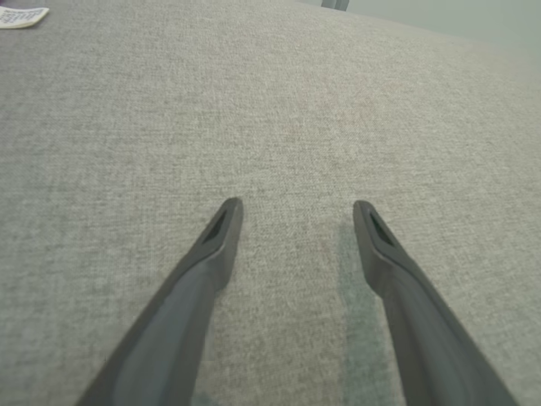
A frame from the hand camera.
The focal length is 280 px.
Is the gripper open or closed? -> It is open
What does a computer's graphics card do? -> It processes and produces the images shown on the screen.
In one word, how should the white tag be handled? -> Gently
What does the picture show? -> Two dark gripper fingers are over a plain grey, fabric-like surface, with a white tag bearing print at the top left edge.
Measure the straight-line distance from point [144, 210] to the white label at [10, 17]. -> Roughly 15 cm.
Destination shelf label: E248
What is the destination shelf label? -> The destination shelf label is E248.
